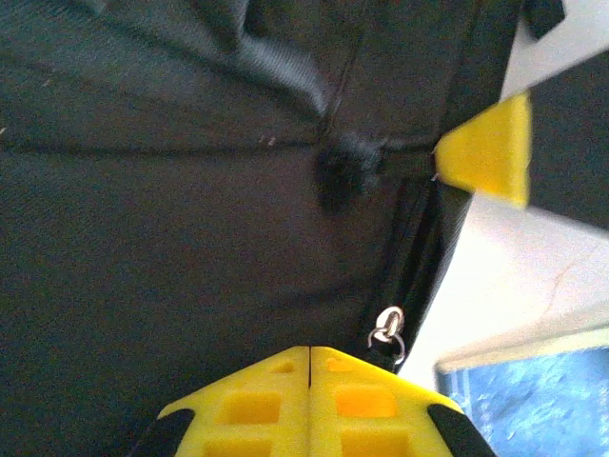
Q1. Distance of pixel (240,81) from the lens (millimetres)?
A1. 162 mm

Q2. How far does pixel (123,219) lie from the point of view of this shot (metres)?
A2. 0.157 m

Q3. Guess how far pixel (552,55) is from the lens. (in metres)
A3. 0.184 m

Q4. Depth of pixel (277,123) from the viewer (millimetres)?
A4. 165 mm

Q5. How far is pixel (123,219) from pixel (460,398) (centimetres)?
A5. 17.2 cm

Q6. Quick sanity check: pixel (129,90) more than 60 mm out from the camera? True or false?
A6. True

